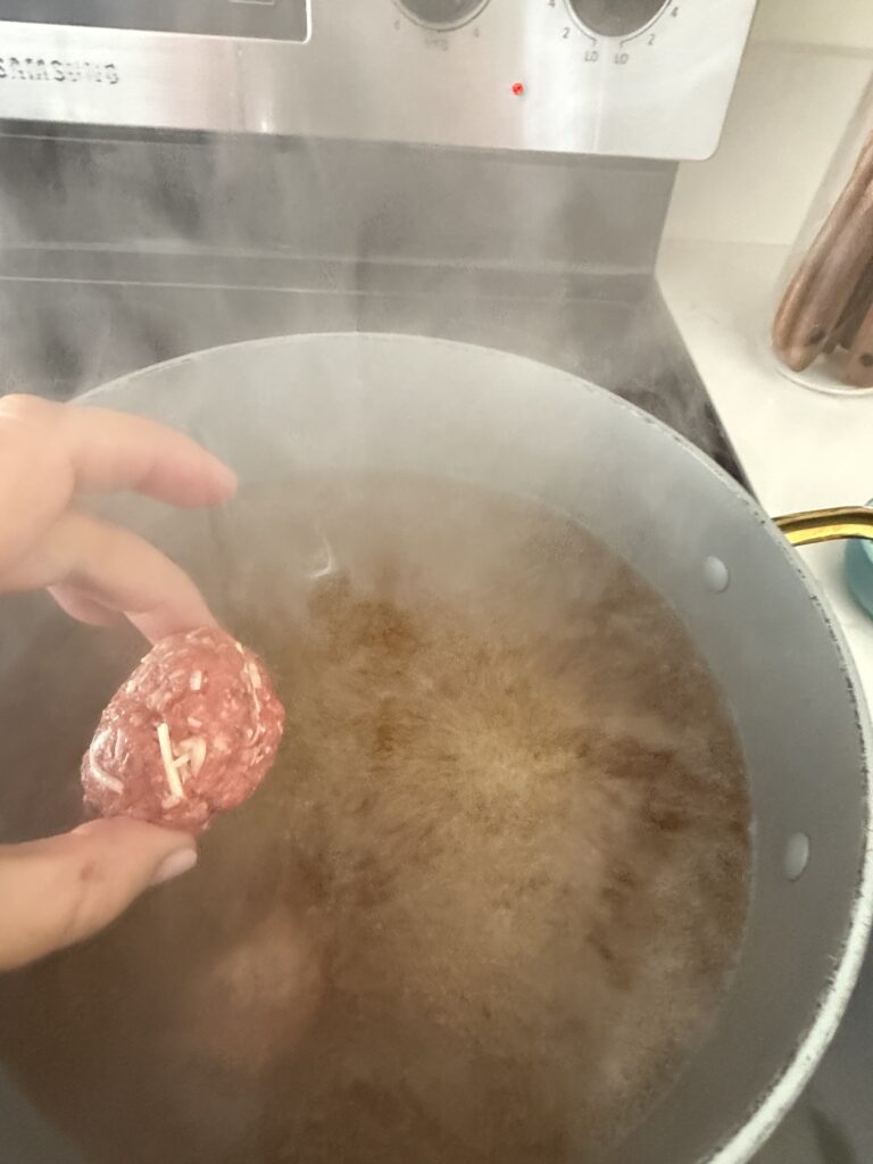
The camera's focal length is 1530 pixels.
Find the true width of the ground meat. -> Just about 1.6 inches.
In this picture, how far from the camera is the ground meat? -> The depth is 10.9 inches.
